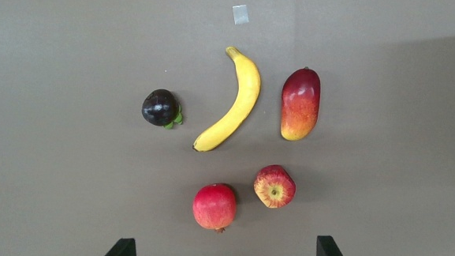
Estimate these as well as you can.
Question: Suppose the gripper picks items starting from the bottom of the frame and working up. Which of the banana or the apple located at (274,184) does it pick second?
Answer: the banana

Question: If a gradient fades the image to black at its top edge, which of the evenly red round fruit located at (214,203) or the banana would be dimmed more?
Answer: the banana

